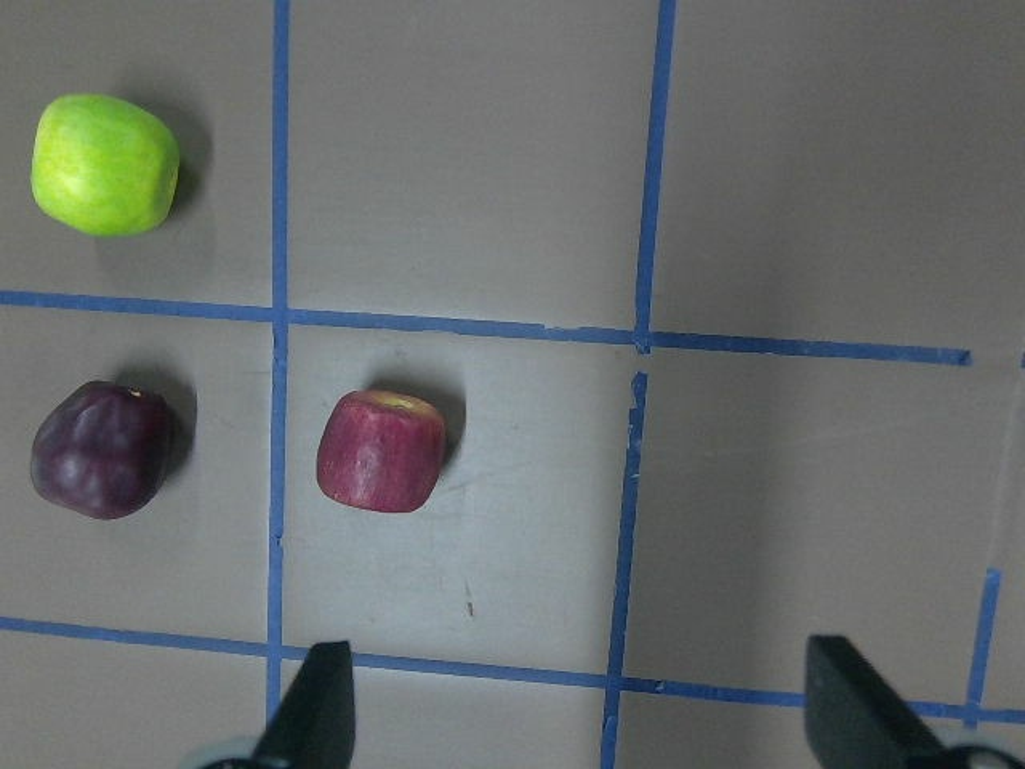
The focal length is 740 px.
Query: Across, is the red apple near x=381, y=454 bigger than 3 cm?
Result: Yep
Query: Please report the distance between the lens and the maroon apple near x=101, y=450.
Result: About 45.3 cm
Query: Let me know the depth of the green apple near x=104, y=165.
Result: About 41.9 cm
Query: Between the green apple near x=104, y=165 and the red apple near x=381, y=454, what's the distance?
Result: About 22.6 cm
